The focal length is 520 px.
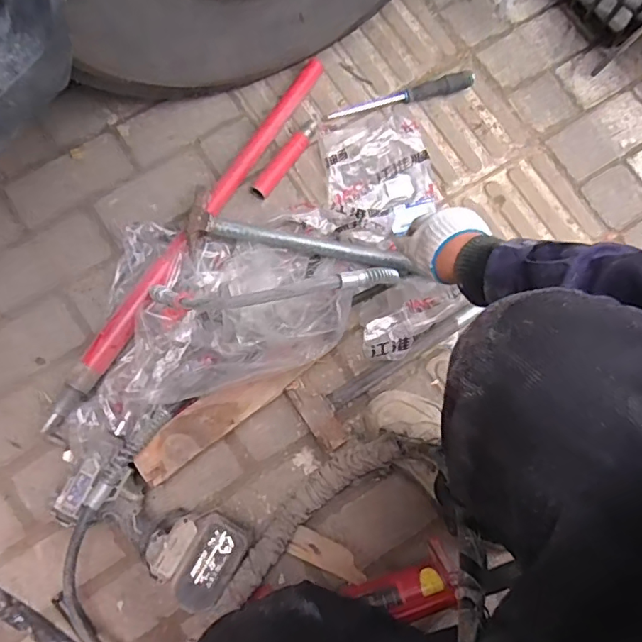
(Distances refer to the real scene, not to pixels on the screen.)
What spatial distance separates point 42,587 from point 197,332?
40.2 centimetres

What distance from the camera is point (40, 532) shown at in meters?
0.729

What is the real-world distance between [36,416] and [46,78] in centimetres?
52.7

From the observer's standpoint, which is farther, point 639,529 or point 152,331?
point 152,331

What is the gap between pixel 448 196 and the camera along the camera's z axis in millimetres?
866

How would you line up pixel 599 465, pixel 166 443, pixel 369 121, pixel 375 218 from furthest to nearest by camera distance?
pixel 369 121, pixel 375 218, pixel 166 443, pixel 599 465

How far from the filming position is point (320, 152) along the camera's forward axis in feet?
2.810

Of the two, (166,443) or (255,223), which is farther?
(255,223)

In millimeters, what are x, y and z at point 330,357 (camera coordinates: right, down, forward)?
(14, 56, 795)

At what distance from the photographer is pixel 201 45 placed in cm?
73.7

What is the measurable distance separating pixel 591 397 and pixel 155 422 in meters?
0.589

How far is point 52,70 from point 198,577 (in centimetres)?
57.3

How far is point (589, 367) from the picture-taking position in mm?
278

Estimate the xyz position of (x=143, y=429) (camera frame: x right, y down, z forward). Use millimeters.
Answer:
(-243, 149, 713)

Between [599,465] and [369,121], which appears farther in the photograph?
[369,121]

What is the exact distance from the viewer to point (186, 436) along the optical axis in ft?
2.349

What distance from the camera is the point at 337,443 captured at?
73.3cm

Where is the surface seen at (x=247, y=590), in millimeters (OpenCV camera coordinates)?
(-95, 346, 661)

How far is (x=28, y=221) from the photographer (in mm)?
829

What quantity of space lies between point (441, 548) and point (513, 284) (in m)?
0.382

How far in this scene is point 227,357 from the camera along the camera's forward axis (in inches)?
28.85

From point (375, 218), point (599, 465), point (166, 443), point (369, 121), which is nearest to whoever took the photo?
point (599, 465)

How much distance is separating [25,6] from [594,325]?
0.427m
